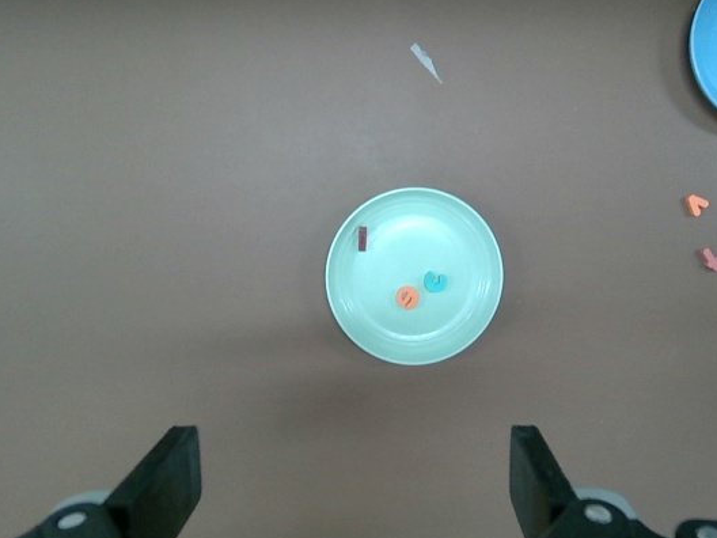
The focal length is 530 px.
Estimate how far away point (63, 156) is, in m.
0.580
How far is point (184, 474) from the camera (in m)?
0.139
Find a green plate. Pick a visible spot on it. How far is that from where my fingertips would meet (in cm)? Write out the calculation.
Where the fingertips would meet: pixel (356, 437), depth ~ 16.4 cm
Green plate: pixel (423, 231), depth ~ 60.0 cm
Forward = object depth - fingertip depth = 60.0 - 16.4 = 43.6 cm
Right of the fingertips ~ 4.8 cm
Down from the fingertips ~ -7.0 cm
Distance = sqrt(forward**2 + right**2 + down**2) = sqrt(43.6**2 + 4.8**2 + (-7.0)**2) = 44.4 cm
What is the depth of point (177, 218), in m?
0.590
